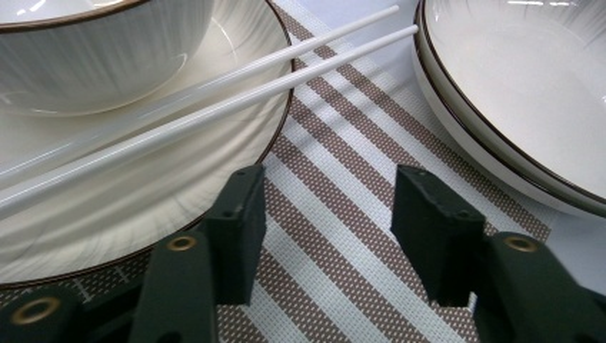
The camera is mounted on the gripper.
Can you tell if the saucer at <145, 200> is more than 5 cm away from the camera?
Yes.

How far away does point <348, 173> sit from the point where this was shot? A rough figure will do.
Approx. 15 cm.

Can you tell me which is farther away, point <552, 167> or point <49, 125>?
Point <552, 167>.

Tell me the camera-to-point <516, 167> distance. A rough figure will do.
Approx. 13 cm.

